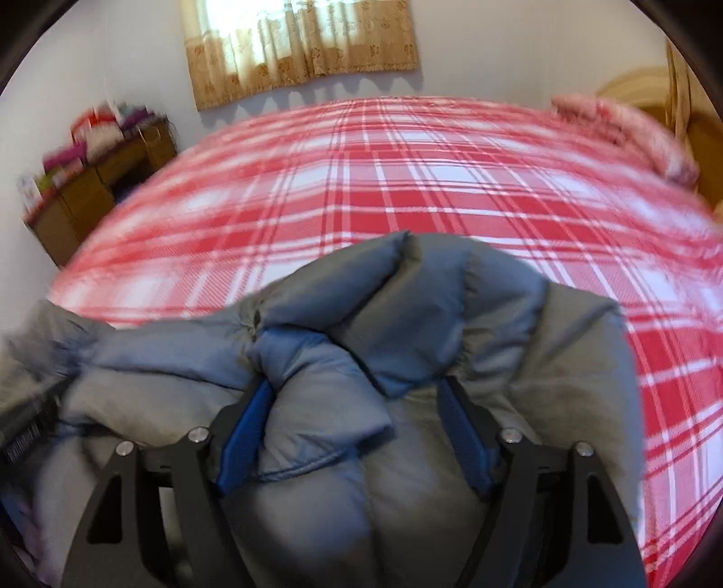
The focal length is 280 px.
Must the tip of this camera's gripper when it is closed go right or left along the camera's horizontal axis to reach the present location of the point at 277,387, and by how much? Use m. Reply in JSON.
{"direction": "left", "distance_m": 0.031}

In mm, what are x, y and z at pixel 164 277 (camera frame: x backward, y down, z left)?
(-213, -27, 175)

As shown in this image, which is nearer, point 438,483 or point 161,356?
point 438,483

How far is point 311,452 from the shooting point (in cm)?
8.2

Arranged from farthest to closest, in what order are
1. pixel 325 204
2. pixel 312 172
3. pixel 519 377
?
pixel 312 172
pixel 325 204
pixel 519 377

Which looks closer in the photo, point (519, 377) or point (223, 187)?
point (519, 377)

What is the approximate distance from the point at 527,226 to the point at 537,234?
0.012 metres

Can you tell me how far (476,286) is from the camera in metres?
0.105

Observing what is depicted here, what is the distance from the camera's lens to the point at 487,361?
0.105m

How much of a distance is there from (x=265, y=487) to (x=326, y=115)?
0.778 meters

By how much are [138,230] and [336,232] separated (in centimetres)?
31.9

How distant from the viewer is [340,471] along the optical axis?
8.3 cm

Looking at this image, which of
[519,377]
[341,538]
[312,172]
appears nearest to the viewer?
[341,538]

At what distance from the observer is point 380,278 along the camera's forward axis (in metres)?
0.108

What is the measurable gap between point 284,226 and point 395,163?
163mm

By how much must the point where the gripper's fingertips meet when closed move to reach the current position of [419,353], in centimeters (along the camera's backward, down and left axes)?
(2.1, -1.8, -2.6)

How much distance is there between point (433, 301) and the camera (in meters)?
0.104

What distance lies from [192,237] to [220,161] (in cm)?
31.1

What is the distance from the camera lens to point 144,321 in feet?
0.590

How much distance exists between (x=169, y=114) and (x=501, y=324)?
7.969ft

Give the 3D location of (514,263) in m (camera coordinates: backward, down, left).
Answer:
(-0.107, -0.019, -0.072)

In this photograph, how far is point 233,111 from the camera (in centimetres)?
145.9

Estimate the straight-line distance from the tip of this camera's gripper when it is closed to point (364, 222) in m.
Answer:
0.137

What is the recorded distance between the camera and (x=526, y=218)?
0.200 m

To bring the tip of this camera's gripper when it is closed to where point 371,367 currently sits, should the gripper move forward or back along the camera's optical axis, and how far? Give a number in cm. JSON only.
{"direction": "back", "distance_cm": 2.2}

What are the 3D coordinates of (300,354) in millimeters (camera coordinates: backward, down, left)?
(-104, 18, 20)
